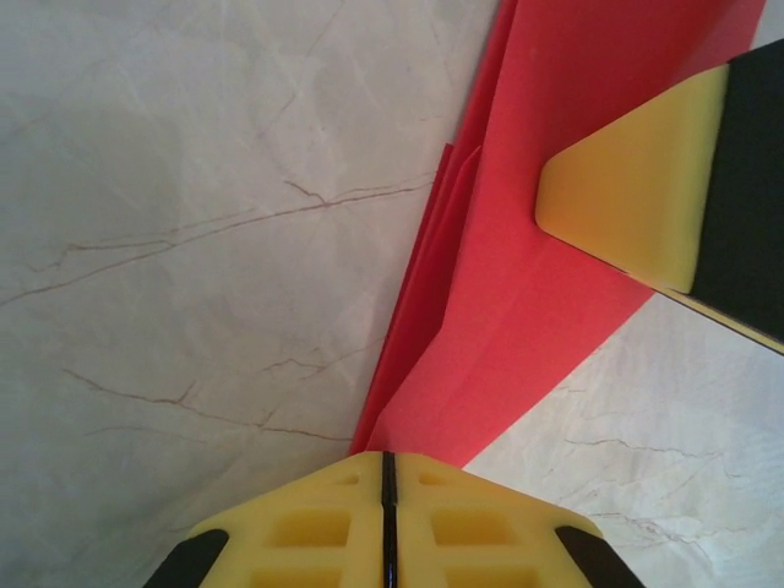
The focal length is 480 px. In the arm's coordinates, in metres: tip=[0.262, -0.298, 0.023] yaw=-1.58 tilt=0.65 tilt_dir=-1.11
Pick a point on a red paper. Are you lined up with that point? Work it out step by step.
Red paper: at (505, 306)
Spot straight below the gripper: (373, 464)
Offset right in the image ~ 0.033 m
Offset up in the image ~ 0.029 m
Image right, in the arm's axes = (cos(yaw), sin(yaw)) = (cos(-1.58), sin(-1.58)) = (-0.009, -1.000)
Image up, in the arm's axes = (-sin(yaw), cos(yaw)) = (1.000, -0.009)
Move = offset right * image right + offset up * image up = 0.033 * (-0.009, -1.000) + 0.029 * (1.000, -0.009) = (0.029, -0.033) m
New position = tip + move = (0.262, -0.298) + (0.029, -0.033) = (0.291, -0.331) m
Length of the move = sqrt(0.029**2 + (-0.033)**2) = 0.044 m
Lined up (within 0.02 m)? 0.044 >= 0.02, so no
